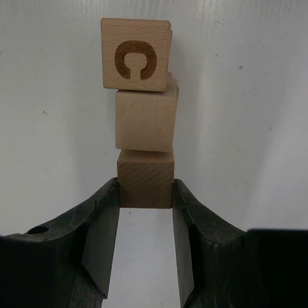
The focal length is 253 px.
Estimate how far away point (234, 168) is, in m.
0.252
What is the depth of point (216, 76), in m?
0.214
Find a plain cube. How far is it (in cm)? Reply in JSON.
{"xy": [145, 180], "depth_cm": 13.4}
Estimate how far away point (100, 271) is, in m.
0.097
